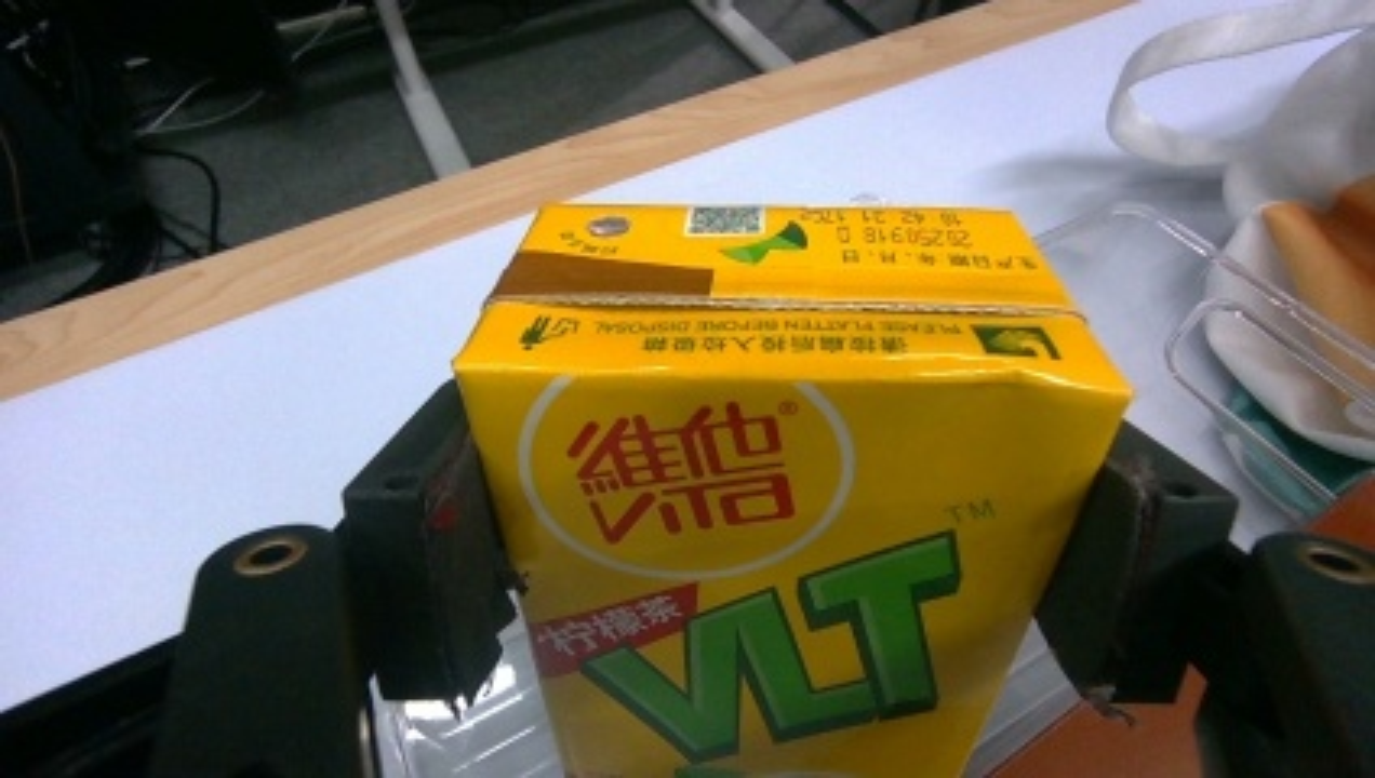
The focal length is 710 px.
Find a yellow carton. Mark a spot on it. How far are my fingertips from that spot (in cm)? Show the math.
Where the fingertips would meet: at (747, 436), depth: about 11.4 cm
Yellow carton: at (796, 397), depth: about 7.1 cm
Forward = object depth - fingertip depth = 7.1 - 11.4 = -4.3 cm
Right of the fingertips: about 0.1 cm
Down from the fingertips: about -0.7 cm
Distance = sqrt(forward^2 + right^2 + down^2) = sqrt((-4.3)^2 + 0.1^2 + (-0.7)^2) = 4.4 cm
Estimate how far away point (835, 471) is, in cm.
7.6
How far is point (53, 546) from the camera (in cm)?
23.7
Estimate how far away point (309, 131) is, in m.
1.503
